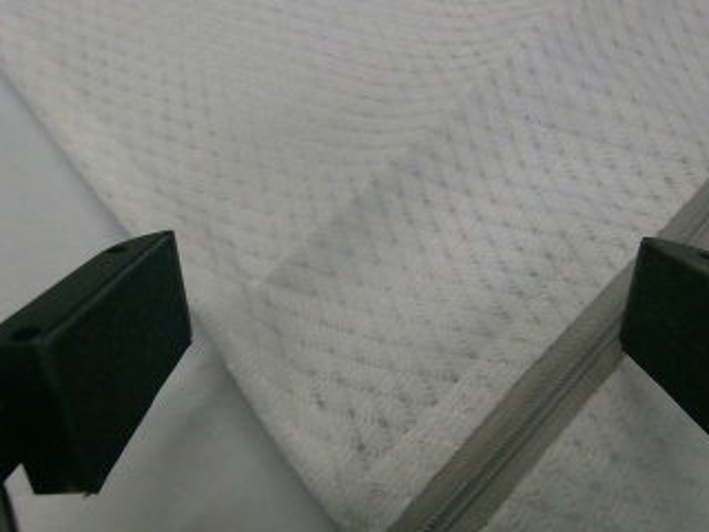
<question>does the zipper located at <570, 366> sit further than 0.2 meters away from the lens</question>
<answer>no</answer>
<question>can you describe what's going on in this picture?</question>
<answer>a white mesh fabric item, possibly a bag, lies on a plain pale surface, with a grey strip of zip running diagonally across the lower right. two dark gripper fingers poke in from the left and right edges. nothing is being held between them.</answer>
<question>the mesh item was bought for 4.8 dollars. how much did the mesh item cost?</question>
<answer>4.8 dollars</answer>
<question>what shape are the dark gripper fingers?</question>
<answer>they're blocky and angular, with flat faces and a slightly rounded top edge.</answer>
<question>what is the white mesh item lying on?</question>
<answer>a plain, pale grey-white surface</answer>
